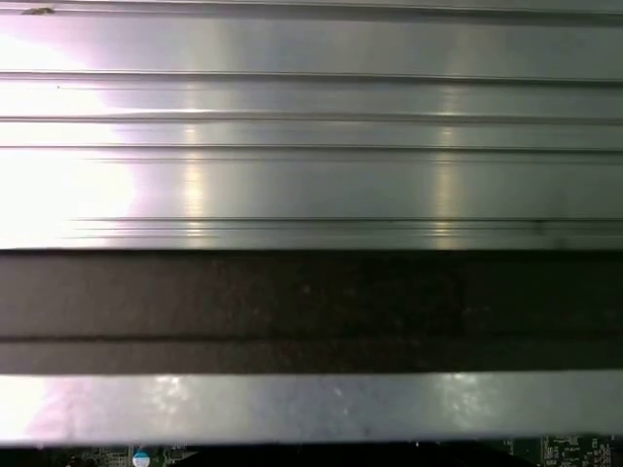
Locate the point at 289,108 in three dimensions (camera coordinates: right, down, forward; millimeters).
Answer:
(-11, -72, 213)

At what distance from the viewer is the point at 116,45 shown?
209 millimetres

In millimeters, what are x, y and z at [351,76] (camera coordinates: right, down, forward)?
(23, -91, 213)

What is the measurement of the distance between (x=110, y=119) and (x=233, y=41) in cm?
8.0

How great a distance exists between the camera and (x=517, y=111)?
21.3 cm

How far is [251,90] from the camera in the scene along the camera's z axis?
213mm

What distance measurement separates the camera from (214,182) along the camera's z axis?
0.211m

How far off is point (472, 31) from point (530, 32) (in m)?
0.033

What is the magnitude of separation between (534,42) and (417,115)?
82 mm

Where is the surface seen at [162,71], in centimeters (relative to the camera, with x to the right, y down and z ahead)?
(-8.1, -9.2, 21.0)

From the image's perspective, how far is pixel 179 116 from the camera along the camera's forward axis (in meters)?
0.210

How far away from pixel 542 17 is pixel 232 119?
7.26 inches

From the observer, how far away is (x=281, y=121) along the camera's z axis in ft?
0.699

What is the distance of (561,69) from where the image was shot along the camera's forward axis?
0.711ft

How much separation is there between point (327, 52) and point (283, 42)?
0.025 meters

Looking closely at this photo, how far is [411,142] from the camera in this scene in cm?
21.2

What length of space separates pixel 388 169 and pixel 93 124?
164mm

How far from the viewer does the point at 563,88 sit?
0.217m
